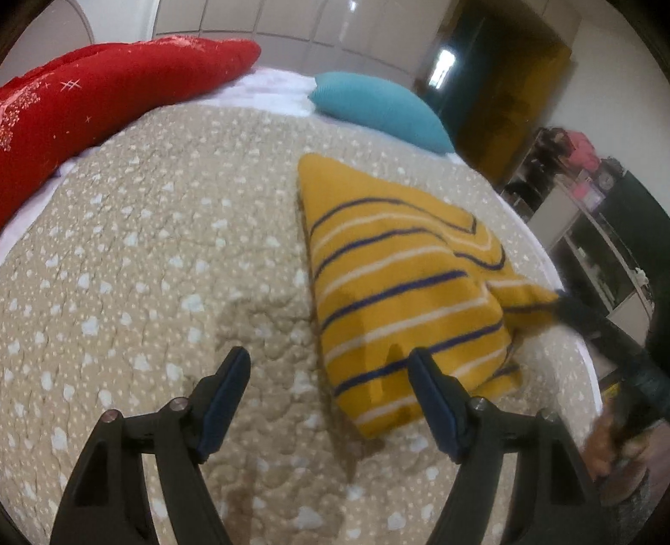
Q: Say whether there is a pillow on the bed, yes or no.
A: Yes, there is a pillow on the bed.
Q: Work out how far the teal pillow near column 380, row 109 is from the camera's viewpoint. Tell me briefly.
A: About 0.592 meters.
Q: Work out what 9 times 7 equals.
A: 9 times 7 equals 63.
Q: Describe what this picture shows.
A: A striped yellow garment lies partly lifted on a bed with a patterned quilt and cushions, with gripper jaws in the foreground.
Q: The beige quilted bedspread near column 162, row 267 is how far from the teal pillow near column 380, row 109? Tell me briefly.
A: roughly 0.642 meters
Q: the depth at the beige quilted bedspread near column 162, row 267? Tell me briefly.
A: Roughly 0.194 meters.
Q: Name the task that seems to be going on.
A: Folding or handling clothing
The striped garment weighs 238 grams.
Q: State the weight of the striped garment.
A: The striped garment weighs 238 grams.
